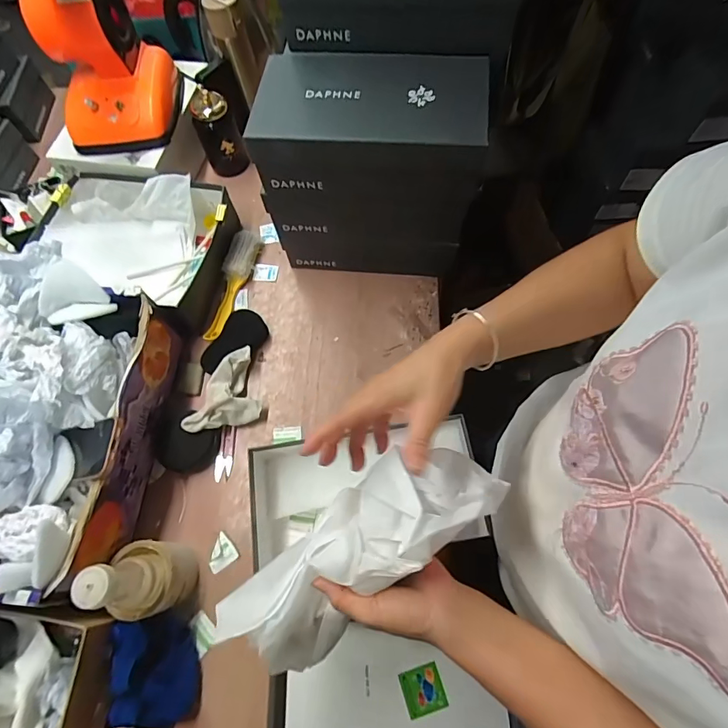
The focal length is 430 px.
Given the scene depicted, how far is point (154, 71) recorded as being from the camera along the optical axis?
2.417 ft

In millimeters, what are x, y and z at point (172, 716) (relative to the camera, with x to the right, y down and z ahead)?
(-234, 429, 524)

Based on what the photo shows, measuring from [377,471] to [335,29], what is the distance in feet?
1.817

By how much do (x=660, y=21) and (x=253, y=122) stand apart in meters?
0.697

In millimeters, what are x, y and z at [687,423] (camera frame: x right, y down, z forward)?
(174, 32, 233)

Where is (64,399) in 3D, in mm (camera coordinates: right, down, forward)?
(-386, 46, 551)

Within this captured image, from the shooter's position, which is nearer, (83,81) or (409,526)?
(409,526)

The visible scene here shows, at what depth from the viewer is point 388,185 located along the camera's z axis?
0.576 metres

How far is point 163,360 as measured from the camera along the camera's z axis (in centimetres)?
66.6

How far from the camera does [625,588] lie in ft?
0.815

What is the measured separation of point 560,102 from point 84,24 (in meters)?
0.872

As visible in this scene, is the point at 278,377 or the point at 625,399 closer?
the point at 625,399

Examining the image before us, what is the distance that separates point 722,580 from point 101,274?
2.982 feet

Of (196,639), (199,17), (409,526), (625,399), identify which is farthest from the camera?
(199,17)

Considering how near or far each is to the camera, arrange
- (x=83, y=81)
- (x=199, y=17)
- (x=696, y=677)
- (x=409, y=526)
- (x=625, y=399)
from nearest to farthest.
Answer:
(x=696, y=677) < (x=625, y=399) < (x=409, y=526) < (x=83, y=81) < (x=199, y=17)

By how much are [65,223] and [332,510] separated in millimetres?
711

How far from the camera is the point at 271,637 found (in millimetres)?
381

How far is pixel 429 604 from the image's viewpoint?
0.368 meters

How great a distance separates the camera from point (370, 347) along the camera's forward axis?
2.388 feet

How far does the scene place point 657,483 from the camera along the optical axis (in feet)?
0.818

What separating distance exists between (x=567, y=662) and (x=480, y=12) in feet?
2.249

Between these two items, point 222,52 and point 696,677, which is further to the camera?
point 222,52

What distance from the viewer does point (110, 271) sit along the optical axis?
78.5cm
